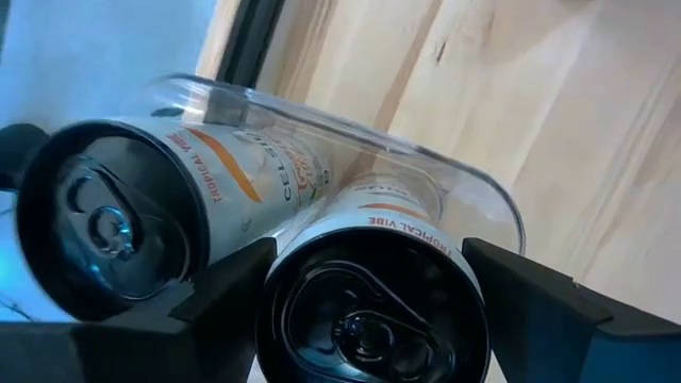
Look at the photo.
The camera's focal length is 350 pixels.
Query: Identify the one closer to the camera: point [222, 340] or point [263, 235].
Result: point [222, 340]
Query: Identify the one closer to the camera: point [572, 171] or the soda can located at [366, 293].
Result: the soda can located at [366, 293]
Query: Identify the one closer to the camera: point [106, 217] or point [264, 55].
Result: point [106, 217]
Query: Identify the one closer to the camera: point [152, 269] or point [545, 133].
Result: point [152, 269]
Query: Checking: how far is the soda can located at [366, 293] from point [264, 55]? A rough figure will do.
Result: 0.20 m
